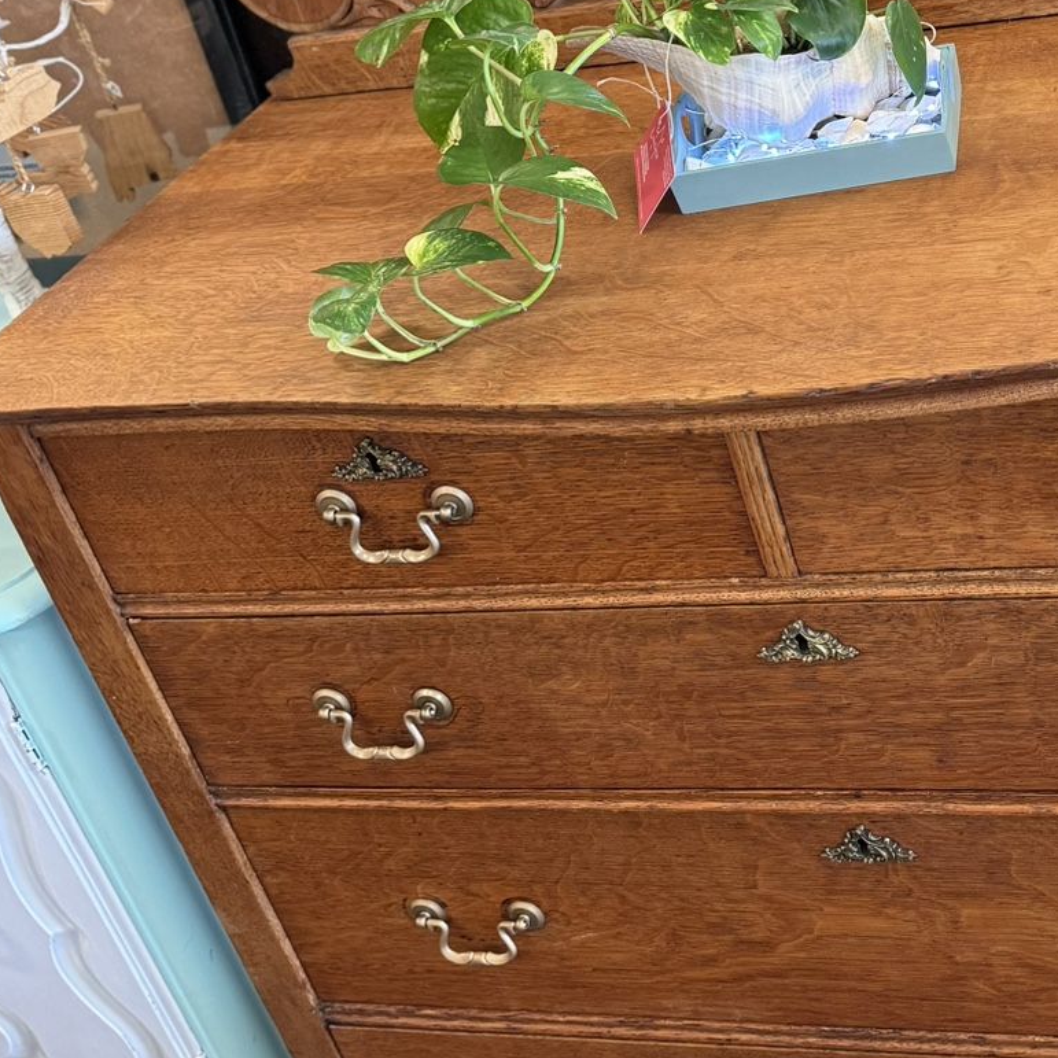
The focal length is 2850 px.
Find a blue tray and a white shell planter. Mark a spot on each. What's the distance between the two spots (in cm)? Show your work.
Blue tray: at (817, 158), depth ≈ 181.1 cm
White shell planter: at (774, 84), depth ≈ 181.1 cm
Gap in the image plane ≈ 5.4 cm
Depth gap = 181.1 − 181.1 = 0.0 cm
Total distance = √(gap in the image plane² + depth gap²) = √(5.4² + 0.0²) = 5.4 cm
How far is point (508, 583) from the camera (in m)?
1.833
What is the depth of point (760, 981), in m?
1.954
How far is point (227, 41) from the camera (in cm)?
222.4
